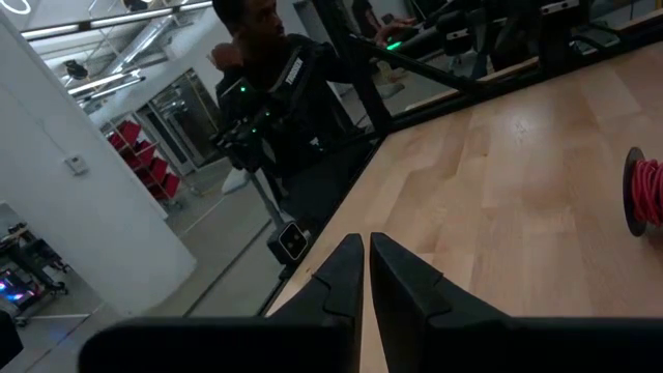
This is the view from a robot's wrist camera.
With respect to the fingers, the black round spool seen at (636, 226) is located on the right.
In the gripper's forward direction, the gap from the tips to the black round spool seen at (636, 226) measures 0.134 m.
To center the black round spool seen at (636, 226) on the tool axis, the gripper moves 0.222 m right and 0.062 m down.
